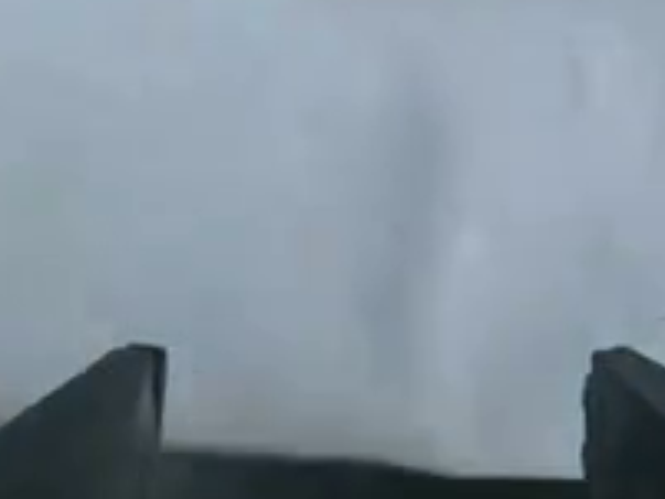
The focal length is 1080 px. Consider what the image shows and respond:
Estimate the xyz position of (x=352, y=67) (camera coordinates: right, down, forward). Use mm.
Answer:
(3, -32, 189)

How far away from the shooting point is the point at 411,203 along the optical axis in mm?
183

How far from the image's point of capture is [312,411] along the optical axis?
18.0 centimetres

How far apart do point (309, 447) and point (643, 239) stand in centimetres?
6.5

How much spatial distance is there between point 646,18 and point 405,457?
8.5 centimetres

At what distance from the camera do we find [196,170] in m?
0.187

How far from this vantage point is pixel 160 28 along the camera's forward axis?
19.3 centimetres

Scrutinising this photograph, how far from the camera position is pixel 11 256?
18.9 cm

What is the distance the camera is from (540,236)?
0.180 metres

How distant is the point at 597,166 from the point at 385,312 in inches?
1.69

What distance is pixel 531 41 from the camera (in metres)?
0.187

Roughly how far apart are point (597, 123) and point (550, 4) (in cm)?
2.3

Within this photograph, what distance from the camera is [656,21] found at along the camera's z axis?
0.186 metres

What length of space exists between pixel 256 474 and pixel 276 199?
46 millimetres

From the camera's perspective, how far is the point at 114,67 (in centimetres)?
19.2

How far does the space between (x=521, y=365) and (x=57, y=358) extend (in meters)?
0.079

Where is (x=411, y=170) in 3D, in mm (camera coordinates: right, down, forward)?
(13, -14, 184)

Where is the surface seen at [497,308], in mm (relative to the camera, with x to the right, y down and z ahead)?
(27, 10, 179)
